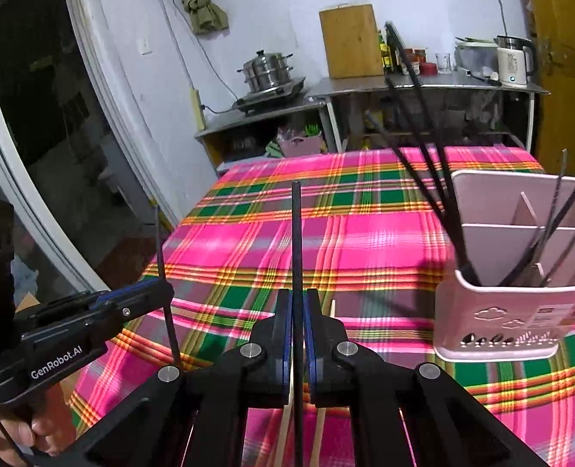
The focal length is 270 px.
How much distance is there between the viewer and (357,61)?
47.76 inches

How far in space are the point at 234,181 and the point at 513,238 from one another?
1.894ft

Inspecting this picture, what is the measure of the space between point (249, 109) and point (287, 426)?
1334 mm

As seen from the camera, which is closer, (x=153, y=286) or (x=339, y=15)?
(x=153, y=286)

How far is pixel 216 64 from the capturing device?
1.47 meters

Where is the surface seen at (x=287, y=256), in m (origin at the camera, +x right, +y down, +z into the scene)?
(0.000, 0.031, 0.363)

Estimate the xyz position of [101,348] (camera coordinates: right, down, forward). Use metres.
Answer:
(-0.094, 0.058, 0.100)

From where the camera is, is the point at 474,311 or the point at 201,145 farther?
the point at 201,145

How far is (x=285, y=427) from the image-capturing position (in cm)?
19.5

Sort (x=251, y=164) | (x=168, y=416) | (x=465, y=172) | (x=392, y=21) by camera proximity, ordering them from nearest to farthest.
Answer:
1. (x=168, y=416)
2. (x=465, y=172)
3. (x=251, y=164)
4. (x=392, y=21)

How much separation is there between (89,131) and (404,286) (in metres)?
3.28

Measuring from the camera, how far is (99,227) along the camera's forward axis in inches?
100.40

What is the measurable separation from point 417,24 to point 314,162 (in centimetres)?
124.9

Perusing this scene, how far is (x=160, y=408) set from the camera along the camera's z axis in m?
0.05

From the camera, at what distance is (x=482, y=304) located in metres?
0.14

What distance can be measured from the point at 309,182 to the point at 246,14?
4.846 feet

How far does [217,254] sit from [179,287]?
8.2 cm

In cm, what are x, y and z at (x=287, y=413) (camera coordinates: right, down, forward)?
(-0.1, 16.6, 20.4)

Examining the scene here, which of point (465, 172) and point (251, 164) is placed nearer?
point (465, 172)

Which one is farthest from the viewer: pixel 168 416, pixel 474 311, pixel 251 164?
pixel 251 164

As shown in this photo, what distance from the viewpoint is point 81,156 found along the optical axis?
2247 millimetres

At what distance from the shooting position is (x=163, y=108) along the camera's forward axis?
112.9 centimetres

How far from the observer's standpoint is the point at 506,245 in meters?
0.15
